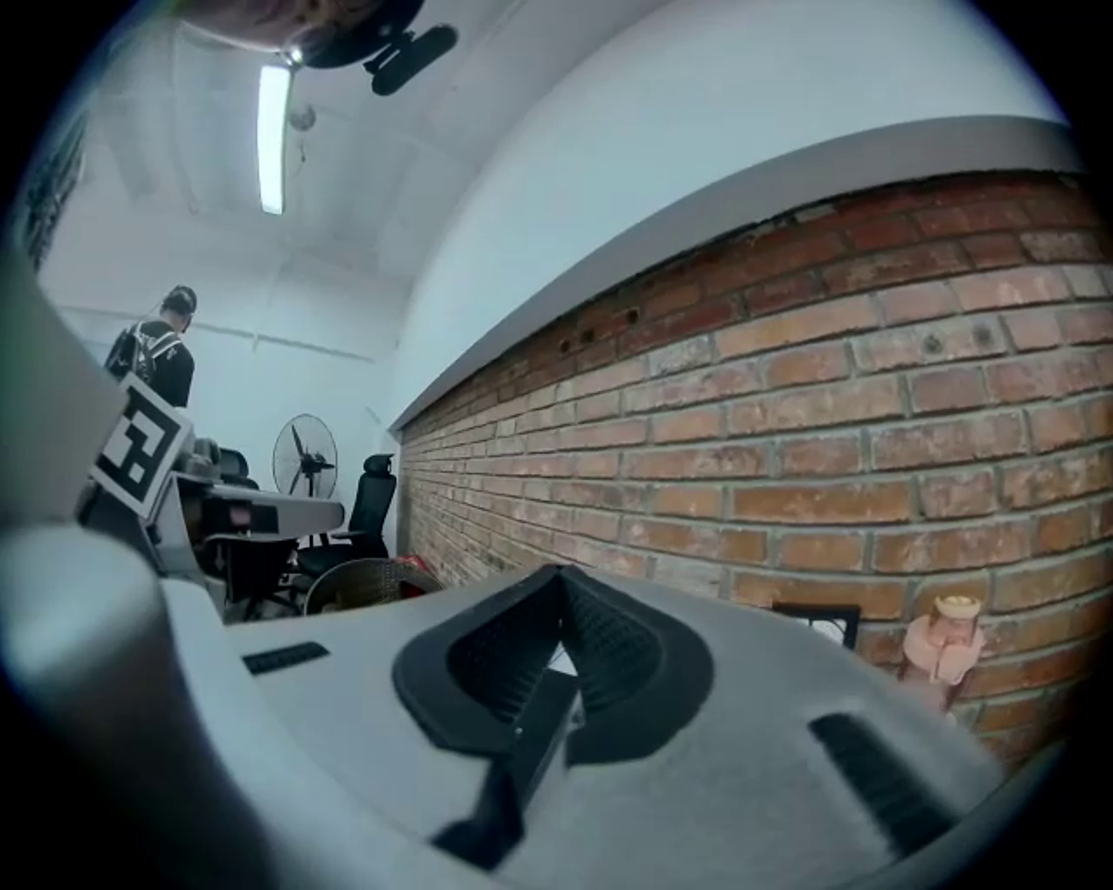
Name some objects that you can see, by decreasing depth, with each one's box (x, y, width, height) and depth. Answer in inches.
1. black office chair: [297, 454, 100, 125]; 53.4 in
2. woven basket: [304, 558, 139, 57]; 30.5 in

